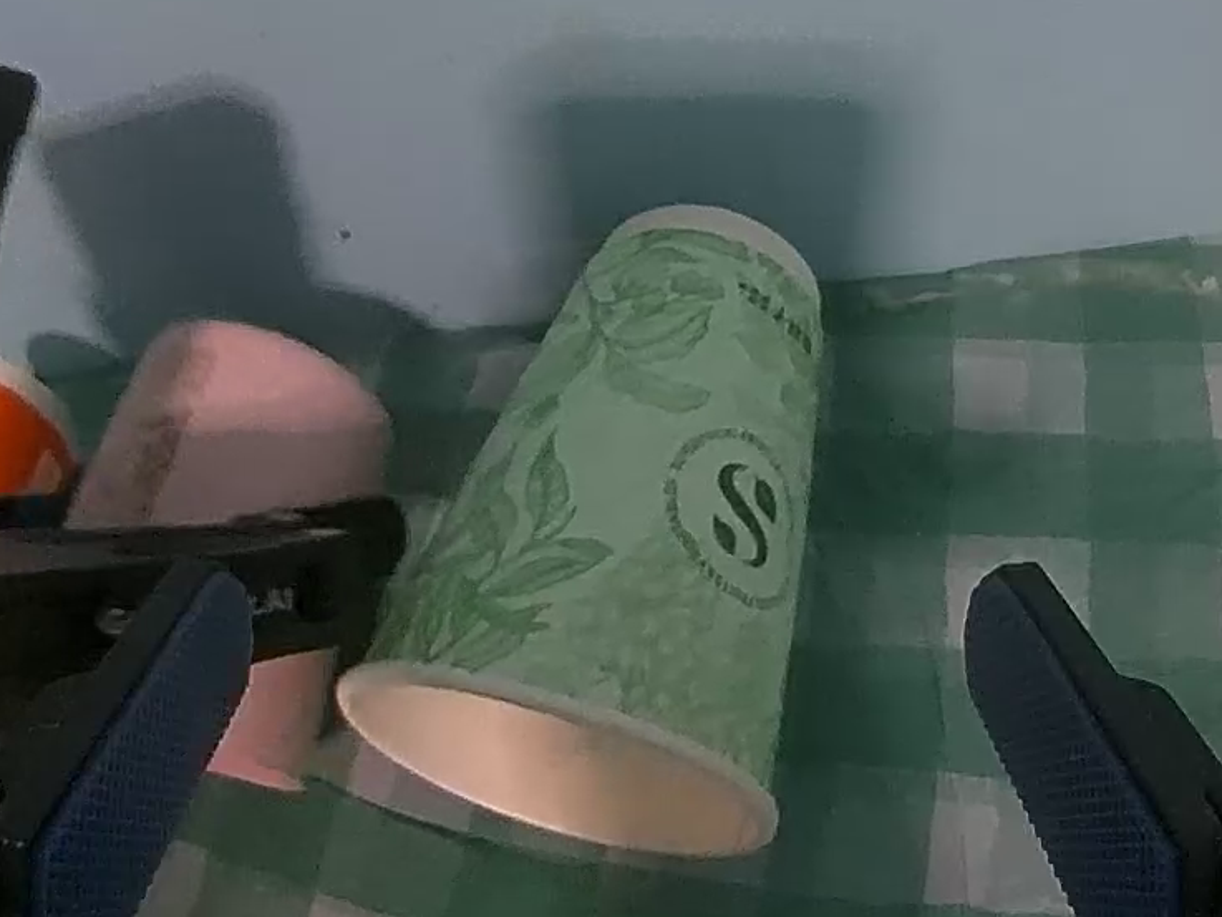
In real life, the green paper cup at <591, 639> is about 13.8cm long.
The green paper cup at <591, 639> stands 8.4cm high.
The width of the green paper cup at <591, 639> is 7.1cm.
